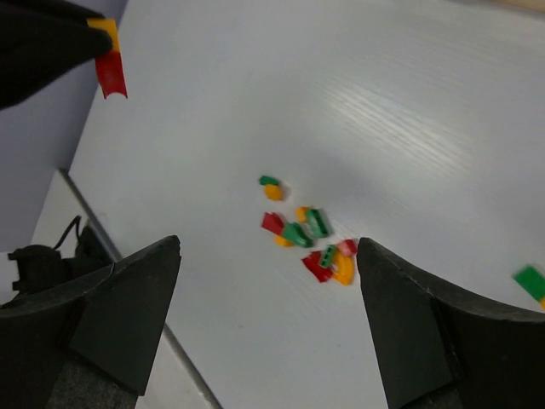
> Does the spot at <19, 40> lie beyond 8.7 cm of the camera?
yes
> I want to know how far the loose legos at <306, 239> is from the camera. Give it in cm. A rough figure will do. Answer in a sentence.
Relative to the camera, the loose legos at <306, 239> sits at a depth of 37 cm.
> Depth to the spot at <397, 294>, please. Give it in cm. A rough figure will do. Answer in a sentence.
The range from the camera to the spot at <397, 294> is 10 cm.
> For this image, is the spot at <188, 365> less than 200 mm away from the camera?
no
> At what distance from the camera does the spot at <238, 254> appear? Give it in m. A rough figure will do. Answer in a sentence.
The camera sees the spot at <238, 254> at a depth of 0.43 m.
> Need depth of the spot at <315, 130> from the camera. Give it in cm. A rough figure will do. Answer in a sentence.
The range from the camera to the spot at <315, 130> is 38 cm.
